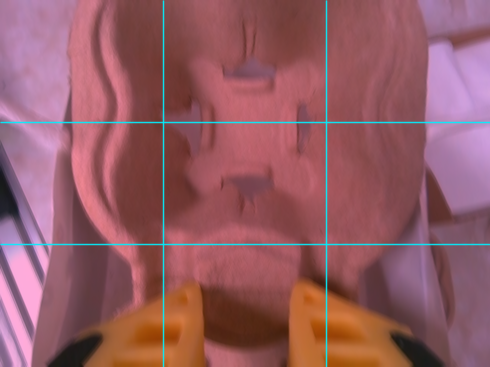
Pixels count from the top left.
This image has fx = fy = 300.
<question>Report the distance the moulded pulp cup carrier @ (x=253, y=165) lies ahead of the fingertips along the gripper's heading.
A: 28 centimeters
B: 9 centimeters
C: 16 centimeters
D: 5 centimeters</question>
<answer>D</answer>
